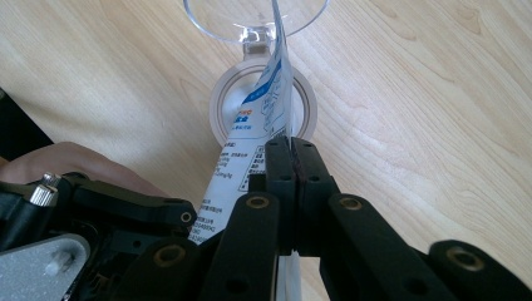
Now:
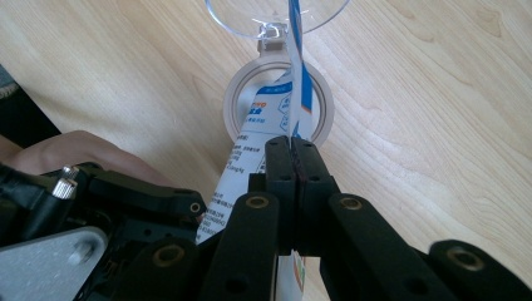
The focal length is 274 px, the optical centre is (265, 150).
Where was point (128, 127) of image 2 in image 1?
[117, 131]
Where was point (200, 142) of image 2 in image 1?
[189, 144]
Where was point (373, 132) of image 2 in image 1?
[359, 130]
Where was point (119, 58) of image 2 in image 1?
[106, 62]
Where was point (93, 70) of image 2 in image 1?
[80, 76]
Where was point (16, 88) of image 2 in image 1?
[3, 95]
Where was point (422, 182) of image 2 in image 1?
[408, 177]
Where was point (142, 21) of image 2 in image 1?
[128, 26]
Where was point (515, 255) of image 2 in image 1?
[497, 244]
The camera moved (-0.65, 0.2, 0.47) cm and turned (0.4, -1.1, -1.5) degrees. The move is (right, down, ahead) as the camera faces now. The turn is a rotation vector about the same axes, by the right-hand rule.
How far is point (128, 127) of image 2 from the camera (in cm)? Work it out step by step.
In image 1: (117, 131)
Lens distortion: small
Corrected for the turn = (117, 131) rotated by (-0.4, 1.1, 1.5) degrees = (124, 129)
Shift in x = 124 - 128 = -4 px, too small to triangulate
Estimated depth ~ 27.9 cm
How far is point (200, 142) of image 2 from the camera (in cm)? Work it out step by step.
In image 1: (189, 144)
Lens distortion: small
Corrected for the turn = (189, 144) rotated by (-0.4, 1.1, 1.5) degrees = (195, 144)
Shift in x = 195 - 200 = -5 px, too small to triangulate
Estimated depth ~ 28.2 cm
